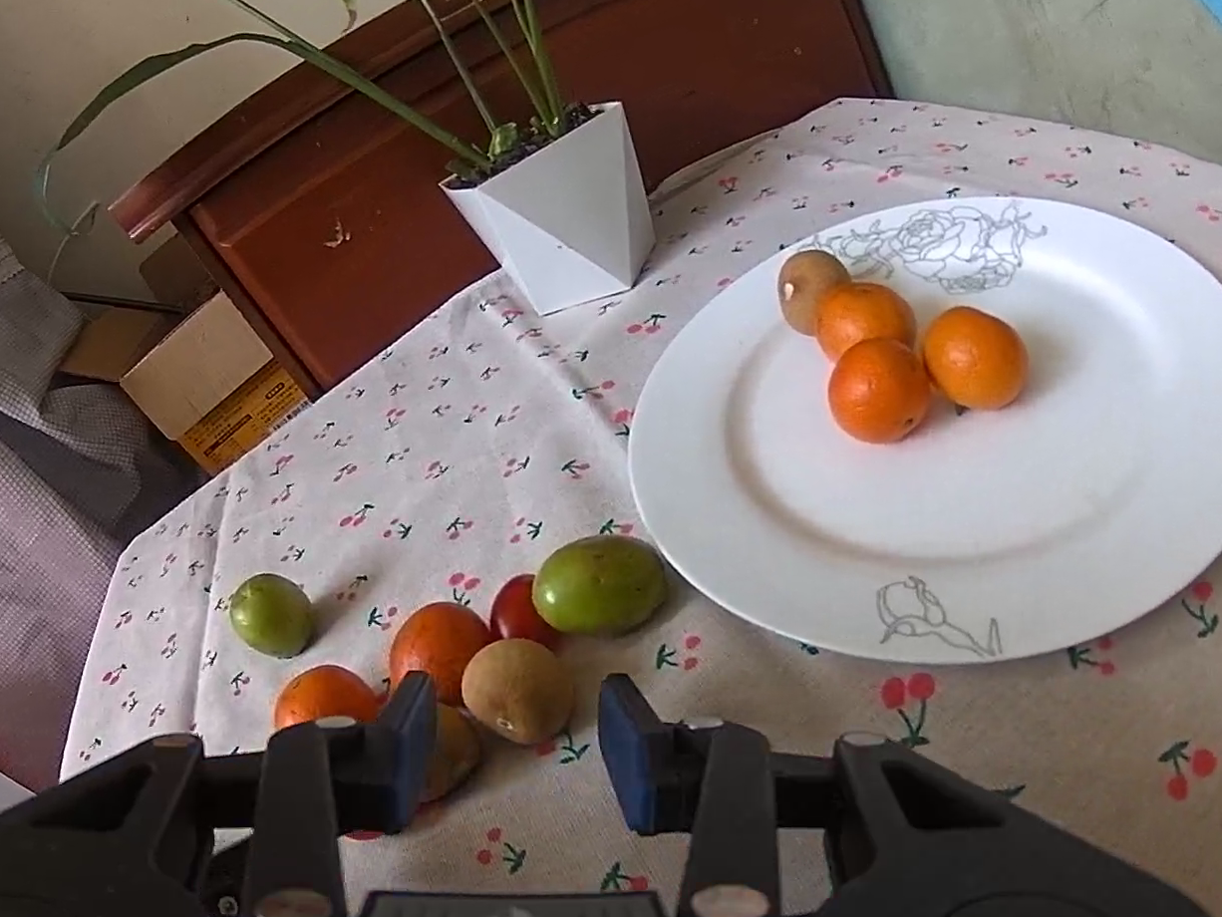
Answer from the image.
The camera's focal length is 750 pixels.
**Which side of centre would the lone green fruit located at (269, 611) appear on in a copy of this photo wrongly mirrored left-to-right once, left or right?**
right

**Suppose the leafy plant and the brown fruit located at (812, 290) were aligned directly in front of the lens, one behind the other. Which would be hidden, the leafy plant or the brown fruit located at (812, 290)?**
the leafy plant

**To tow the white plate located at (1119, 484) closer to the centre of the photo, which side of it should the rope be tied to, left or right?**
left

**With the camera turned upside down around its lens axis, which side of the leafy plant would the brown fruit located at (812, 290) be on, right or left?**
left

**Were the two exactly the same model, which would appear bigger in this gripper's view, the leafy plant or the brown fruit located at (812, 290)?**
the brown fruit

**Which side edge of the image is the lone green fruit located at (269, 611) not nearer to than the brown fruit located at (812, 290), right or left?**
right

